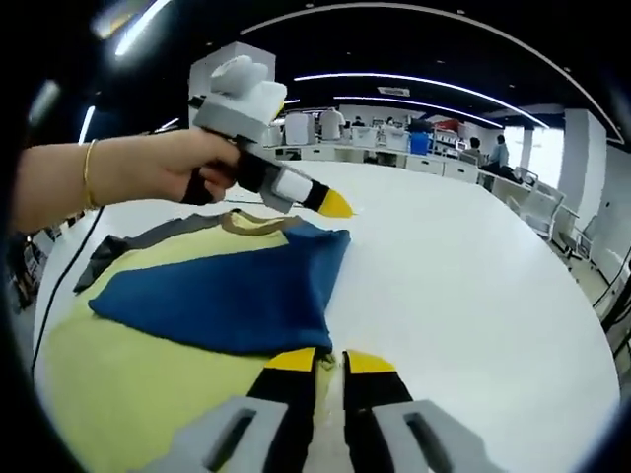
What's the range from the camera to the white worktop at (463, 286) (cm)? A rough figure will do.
18
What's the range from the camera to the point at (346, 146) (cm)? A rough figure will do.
202
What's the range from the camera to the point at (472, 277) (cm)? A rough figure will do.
19
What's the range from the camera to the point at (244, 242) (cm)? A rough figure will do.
25
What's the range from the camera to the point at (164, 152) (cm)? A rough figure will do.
10
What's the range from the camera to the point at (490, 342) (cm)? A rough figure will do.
12
